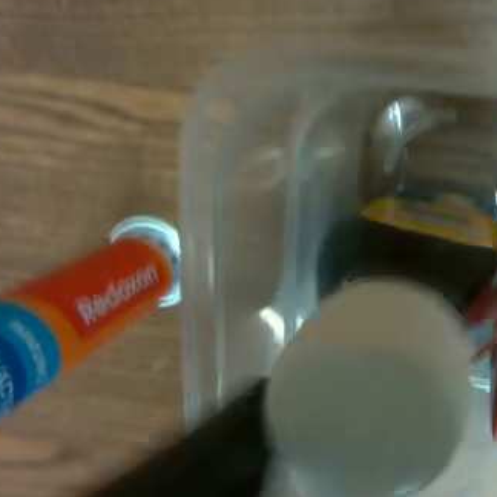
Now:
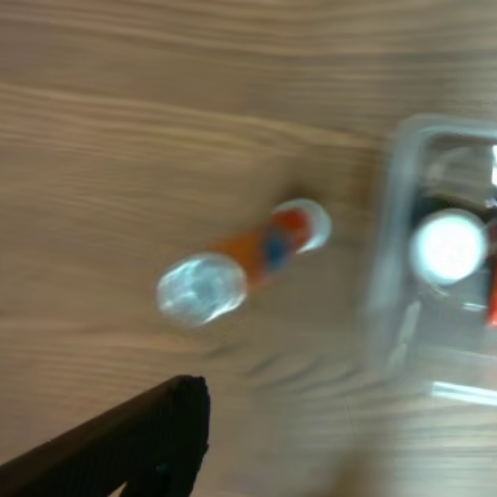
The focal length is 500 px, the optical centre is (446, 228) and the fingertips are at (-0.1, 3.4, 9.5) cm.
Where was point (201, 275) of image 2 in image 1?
out of view
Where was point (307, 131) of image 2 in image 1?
[135, 96]
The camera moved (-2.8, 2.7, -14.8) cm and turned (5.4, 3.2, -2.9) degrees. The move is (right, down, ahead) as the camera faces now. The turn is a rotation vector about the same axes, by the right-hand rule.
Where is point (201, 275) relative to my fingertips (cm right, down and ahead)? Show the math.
Same point in image 1: out of view, so can't triangulate
Depth by eye ≈ 20.2 cm
Right of the camera = (x − centre x) × depth ÷ focal length = (201 − 446) × 20.2 ÷ 500 = -9.9 cm
Down from the camera = (y − centre y) × depth ÷ focal length = (275 − 228) × 20.2 ÷ 500 = 1.9 cm
Offset = (right, down, depth) − fingertips = (-9.9, 1.9, 20.2) − (-0.1, 3.4, 9.5) = (-9.8, -1.5, 10.7) cm
Between the fingers? no
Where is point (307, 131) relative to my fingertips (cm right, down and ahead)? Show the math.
Same point in image 1: (135, 96)
Lens distortion: small
Without the rotation = (135, 96) rotated by (-5.4, -3.2, 2.9) degrees = (108, 125)
Parallax in x = 108 − 307 = -199 px
Pixels from centre = 108 − 446 = -338 px
Depth = (focal length × move right − pixels from centre × move ahead) ÷ parallax = (500 × (-2.8) − (-338) × (-14.8)) ÷ (-199) = (-1400 − 5002.4) ÷ (-199) = -6402.4 ÷ (-199) = 32.2 cm
Right of the camera = (x − centre x) × depth ÷ focal length = (307 − 446) × 32.2 ÷ 500 = -9.0 cm
Down from the camera = (y − centre y) × depth ÷ focal length = (131 − 228) × 32.2 ÷ 500 = -6.2 cm
Offset = (right, down, depth) − fingertips = (-9.0, -6.2, 32.2) − (-0.1, 3.4, 9.5) = (-8.9, -9.6, 22.7) cm
Between the fingers? no
